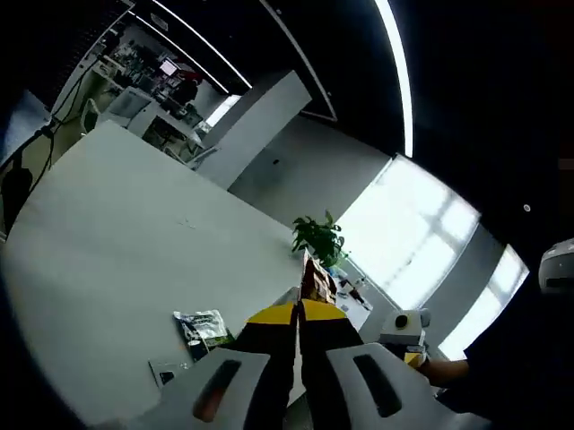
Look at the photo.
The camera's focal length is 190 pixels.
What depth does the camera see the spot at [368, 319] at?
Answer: about 2.01 m
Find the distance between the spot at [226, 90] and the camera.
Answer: about 4.94 m
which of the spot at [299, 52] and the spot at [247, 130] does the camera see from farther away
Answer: the spot at [247, 130]
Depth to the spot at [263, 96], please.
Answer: about 2.50 m
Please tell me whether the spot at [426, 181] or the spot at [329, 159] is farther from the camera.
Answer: the spot at [329, 159]
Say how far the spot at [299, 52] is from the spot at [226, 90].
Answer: about 4.06 m
